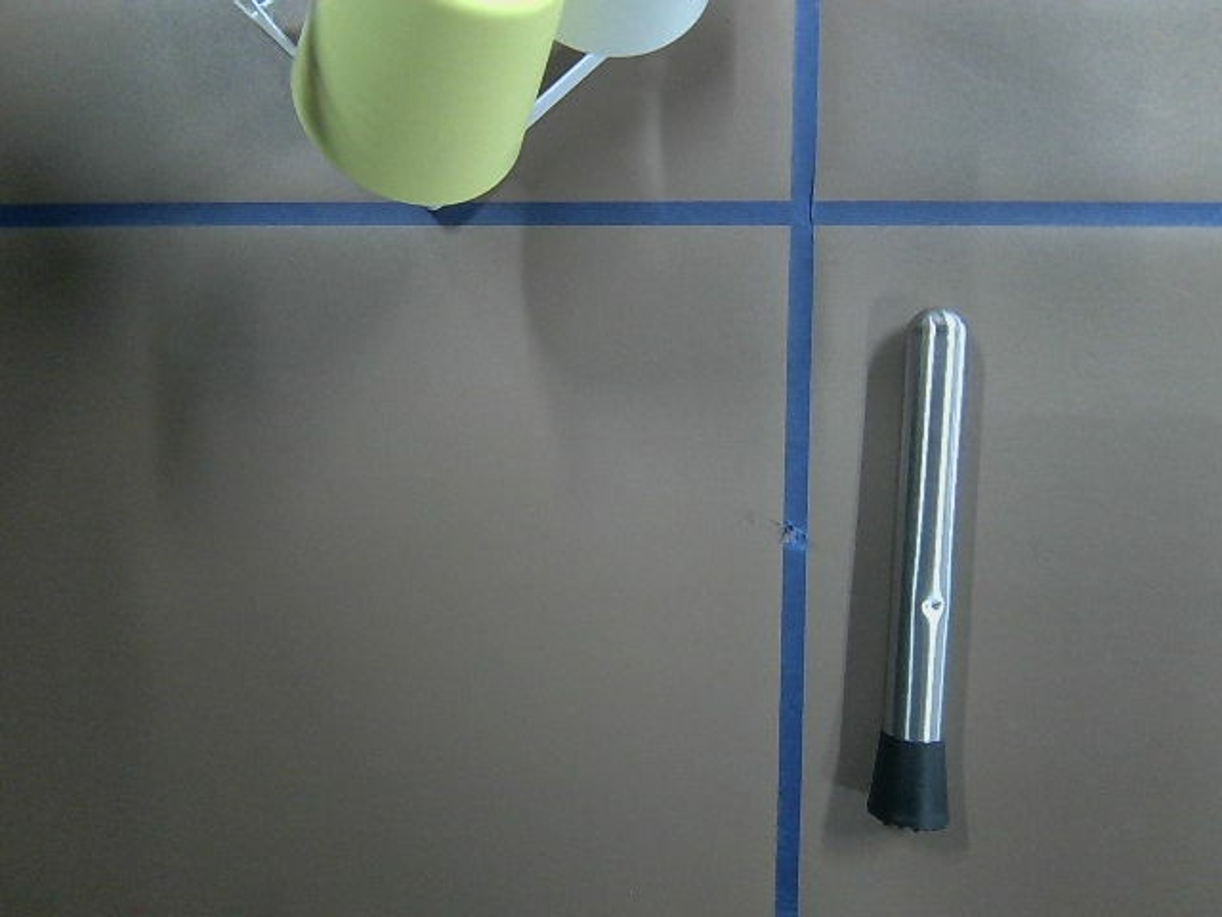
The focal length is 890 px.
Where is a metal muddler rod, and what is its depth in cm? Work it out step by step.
Pixel: (909, 763)
Opposite edges: (907, 825), (927, 312)
Apparent span = sqrt((927 - 907)^2 + (825 - 312)^2) = 513 px
True span ≈ 20.4 cm
Distance = focal length * true span / apparent span = 890 * 20.4 / 513 = 35.4 cm
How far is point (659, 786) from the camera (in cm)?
38.3
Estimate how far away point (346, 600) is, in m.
0.38
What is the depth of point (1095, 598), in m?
0.37
